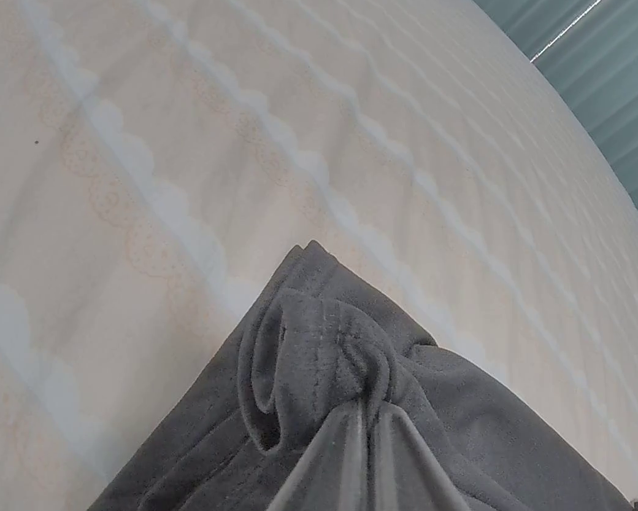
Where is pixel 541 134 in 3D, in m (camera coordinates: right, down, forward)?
(0.376, -0.208, 0.439)

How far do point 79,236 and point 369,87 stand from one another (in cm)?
23.5

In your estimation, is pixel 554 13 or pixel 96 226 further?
pixel 554 13

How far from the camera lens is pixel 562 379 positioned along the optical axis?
0.206 metres

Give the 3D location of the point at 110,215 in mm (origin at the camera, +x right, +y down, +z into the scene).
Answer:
(-86, -16, 120)

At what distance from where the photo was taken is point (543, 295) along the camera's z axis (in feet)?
0.782

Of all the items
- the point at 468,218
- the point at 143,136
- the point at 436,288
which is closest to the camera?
the point at 143,136

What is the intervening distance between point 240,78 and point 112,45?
3.25 inches

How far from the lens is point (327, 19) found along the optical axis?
276 millimetres

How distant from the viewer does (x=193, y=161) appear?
0.147 metres

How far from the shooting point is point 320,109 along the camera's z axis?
0.673 feet

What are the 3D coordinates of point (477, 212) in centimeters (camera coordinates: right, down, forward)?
(13.0, -3.6, 23.9)

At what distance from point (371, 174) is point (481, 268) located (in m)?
0.106

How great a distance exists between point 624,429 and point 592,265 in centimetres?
21.1

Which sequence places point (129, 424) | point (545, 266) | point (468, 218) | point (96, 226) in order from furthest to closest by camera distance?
point (545, 266) → point (468, 218) → point (96, 226) → point (129, 424)

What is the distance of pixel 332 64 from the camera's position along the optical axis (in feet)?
0.785

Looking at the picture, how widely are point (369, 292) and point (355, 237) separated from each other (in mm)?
35

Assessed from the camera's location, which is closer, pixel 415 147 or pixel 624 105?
pixel 415 147

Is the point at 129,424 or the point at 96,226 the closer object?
the point at 129,424

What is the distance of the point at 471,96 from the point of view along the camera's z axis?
1.145 ft

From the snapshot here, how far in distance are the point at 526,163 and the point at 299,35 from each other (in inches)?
12.05

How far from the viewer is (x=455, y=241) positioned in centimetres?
21.1

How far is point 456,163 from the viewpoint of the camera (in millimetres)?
255
